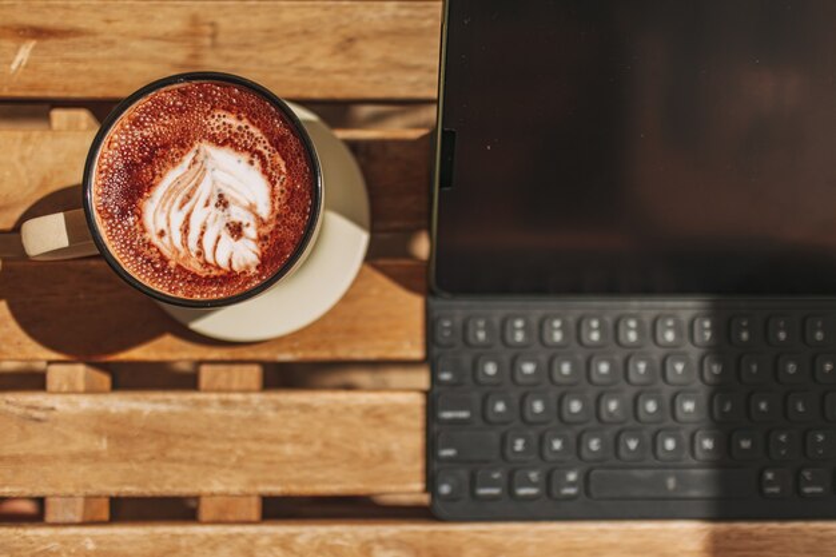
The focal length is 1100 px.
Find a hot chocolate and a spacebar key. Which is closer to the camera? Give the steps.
Hot chocolate: pixel (203, 191), depth ≈ 47.6 cm
Spacebar key: pixel (672, 484), depth ≈ 52.5 cm
Comparison: 47.6 < 52.5
Answer: hot chocolate
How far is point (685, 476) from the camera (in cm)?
52.5
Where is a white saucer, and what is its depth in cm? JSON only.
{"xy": [318, 265], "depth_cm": 51.8}
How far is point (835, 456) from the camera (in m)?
0.526
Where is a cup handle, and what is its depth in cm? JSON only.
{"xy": [58, 237], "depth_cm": 45.9}
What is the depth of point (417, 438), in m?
0.533
